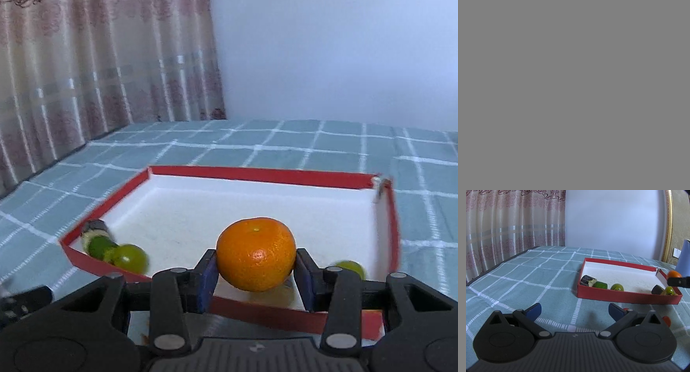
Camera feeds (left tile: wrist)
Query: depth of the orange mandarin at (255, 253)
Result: 12.2 cm
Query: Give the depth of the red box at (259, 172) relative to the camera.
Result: 36.2 cm
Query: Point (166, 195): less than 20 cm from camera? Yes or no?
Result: no
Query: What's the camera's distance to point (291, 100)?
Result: 117.2 cm
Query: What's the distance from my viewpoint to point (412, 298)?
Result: 7.1 cm
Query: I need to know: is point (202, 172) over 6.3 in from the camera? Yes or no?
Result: yes
